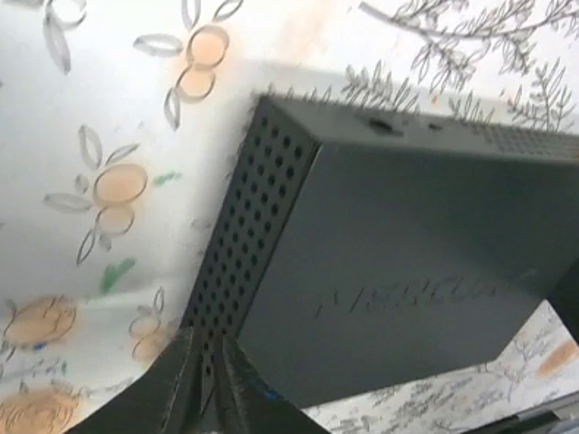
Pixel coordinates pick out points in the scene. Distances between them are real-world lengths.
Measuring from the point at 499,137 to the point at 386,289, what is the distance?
0.06 metres

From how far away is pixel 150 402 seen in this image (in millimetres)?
90

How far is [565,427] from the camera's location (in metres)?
0.52

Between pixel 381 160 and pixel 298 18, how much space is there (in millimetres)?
37

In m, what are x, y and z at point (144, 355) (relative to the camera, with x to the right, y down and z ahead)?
(-0.045, 0.043, 0.172)

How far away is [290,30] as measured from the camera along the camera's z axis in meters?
0.14

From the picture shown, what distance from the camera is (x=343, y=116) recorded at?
14.7cm

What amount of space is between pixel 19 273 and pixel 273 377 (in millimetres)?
82

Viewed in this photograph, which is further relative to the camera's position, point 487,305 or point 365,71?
point 487,305

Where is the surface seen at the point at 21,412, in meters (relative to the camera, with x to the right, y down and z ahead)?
(-0.079, 0.057, 0.156)

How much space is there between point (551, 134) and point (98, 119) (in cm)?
16.6

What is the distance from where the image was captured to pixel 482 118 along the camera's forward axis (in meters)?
0.20

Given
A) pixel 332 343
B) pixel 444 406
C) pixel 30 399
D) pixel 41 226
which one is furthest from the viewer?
pixel 444 406

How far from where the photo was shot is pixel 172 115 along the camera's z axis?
0.425ft

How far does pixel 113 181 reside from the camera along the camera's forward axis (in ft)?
0.43

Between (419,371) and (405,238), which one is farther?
(419,371)

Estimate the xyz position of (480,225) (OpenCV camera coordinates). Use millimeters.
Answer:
(58, 3, 185)

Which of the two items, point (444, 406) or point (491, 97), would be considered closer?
point (491, 97)

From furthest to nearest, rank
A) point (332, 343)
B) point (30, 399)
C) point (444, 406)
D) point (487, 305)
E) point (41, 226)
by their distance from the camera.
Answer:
point (444, 406), point (487, 305), point (332, 343), point (30, 399), point (41, 226)

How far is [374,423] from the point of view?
30.8 centimetres

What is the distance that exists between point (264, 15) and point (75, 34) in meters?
0.04

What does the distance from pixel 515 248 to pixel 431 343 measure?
0.149 feet

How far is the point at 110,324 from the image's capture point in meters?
0.16
